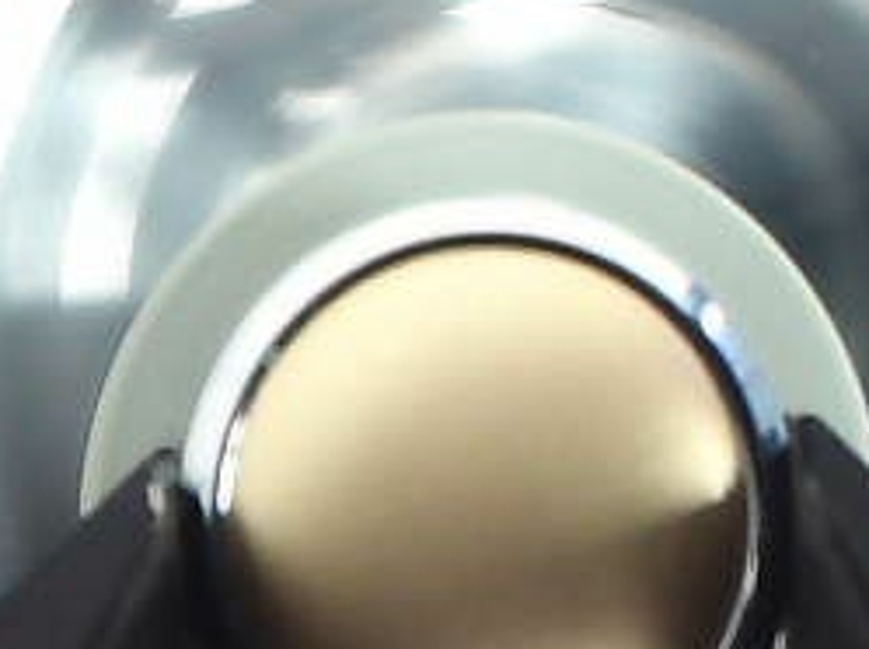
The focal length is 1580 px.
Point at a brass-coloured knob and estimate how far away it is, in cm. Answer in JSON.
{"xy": [486, 535], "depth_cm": 11.5}
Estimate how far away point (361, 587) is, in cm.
11.4
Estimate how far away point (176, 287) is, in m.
0.136
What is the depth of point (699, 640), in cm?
11.4
